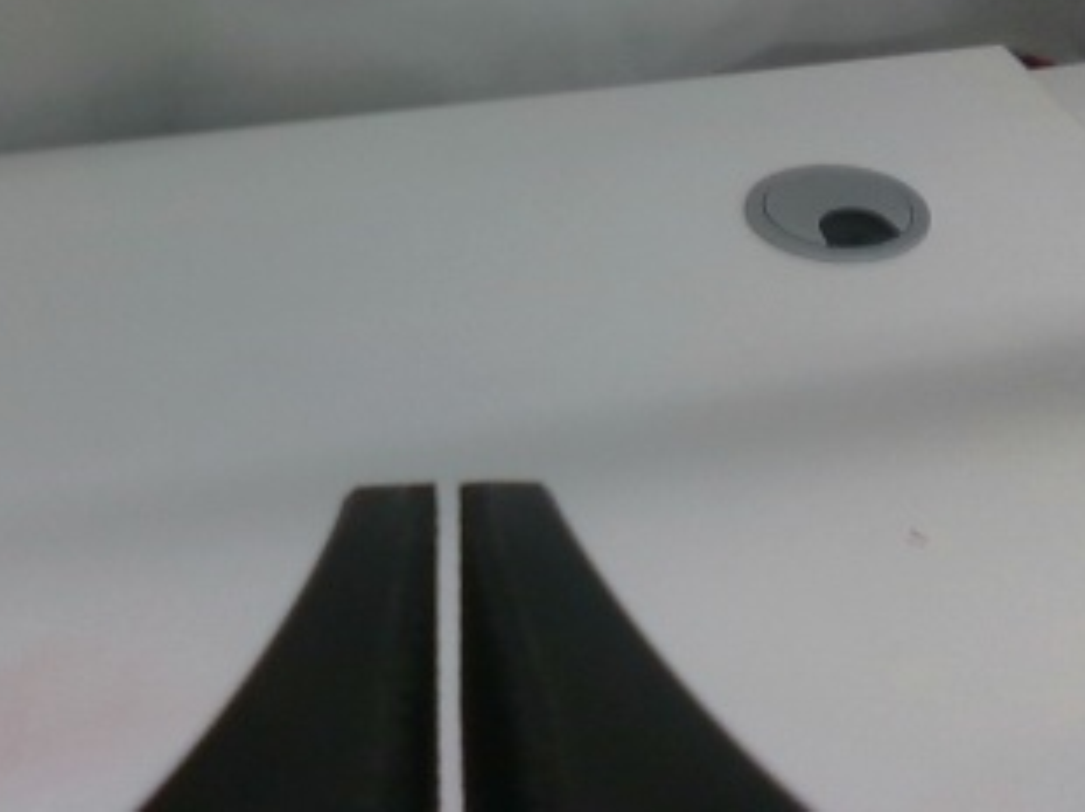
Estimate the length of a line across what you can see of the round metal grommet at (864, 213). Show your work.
Real span ≈ 5.9 cm
Edges: (747, 213), (929, 213)
Span in the image = 929 - 747 = 182 px
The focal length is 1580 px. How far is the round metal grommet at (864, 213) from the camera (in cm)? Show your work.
Depth = focal length * real span / span in the image = 1580 * 5.9 / 182 = 51.2 cm
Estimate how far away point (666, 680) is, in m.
0.088
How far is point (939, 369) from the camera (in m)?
0.448
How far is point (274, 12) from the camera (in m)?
0.592
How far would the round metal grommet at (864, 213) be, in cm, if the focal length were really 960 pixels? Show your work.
Depth = focal length * real span / span in the image = 960 * 5.9 / 182 = 31.1 cm
